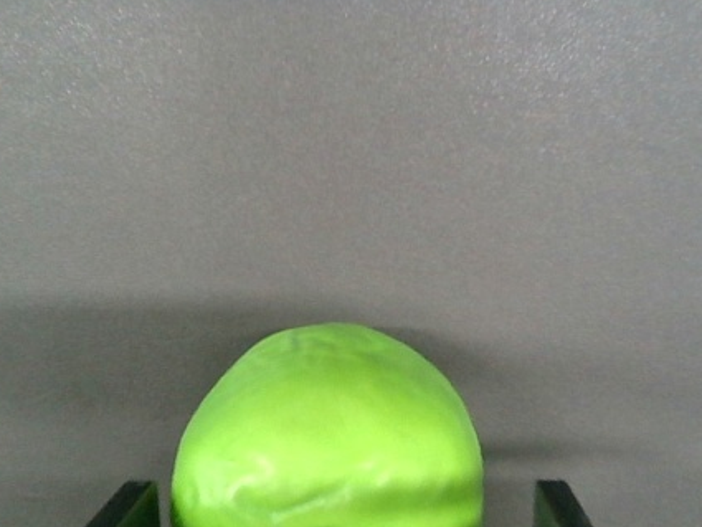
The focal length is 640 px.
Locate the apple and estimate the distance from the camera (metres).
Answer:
(326, 514), 0.124 metres

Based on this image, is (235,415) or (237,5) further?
(237,5)

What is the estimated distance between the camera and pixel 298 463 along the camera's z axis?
0.419 feet

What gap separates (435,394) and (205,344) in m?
0.077

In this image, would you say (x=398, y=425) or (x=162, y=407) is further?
(x=162, y=407)

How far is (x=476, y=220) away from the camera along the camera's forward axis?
0.184m

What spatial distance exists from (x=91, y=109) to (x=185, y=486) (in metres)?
0.110

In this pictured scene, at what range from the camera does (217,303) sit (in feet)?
0.622

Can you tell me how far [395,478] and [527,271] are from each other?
8.2cm

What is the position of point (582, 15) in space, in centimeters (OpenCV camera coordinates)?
(6.4, -6.9, 17.6)

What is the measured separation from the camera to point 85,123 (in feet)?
0.607

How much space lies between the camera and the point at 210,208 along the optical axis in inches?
7.34

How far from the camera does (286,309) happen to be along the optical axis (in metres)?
0.189

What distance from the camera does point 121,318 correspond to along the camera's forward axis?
0.627 feet

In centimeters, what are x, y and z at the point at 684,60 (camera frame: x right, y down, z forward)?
(9.4, -5.7, 17.6)

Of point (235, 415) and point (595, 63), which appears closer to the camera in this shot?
point (235, 415)

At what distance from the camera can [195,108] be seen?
0.601 ft

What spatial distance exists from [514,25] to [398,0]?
1.29 inches
